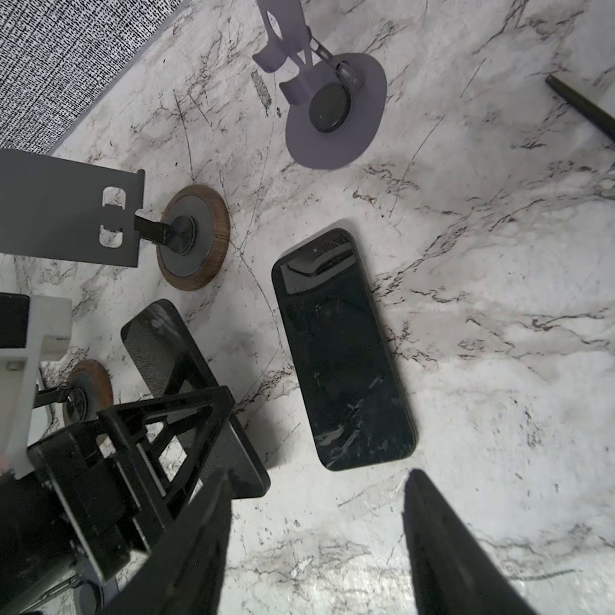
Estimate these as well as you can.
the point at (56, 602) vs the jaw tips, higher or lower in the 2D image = Lower
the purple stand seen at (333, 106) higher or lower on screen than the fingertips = Higher
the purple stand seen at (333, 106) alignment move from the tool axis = Right: 1.9 cm, up: 8.9 cm
